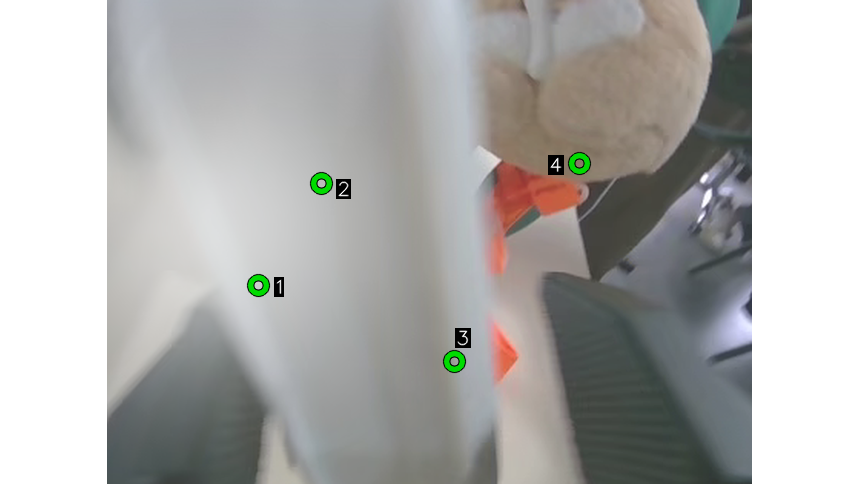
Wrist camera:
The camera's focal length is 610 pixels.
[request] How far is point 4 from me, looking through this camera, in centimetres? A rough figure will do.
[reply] Approx. 18 centimeters.
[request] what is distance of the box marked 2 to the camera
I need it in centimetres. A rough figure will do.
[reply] Approx. 6 centimeters.
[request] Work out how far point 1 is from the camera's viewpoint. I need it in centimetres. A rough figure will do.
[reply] Approx. 6 centimeters.
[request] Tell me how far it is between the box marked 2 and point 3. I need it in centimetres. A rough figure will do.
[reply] Approx. 3 centimeters.
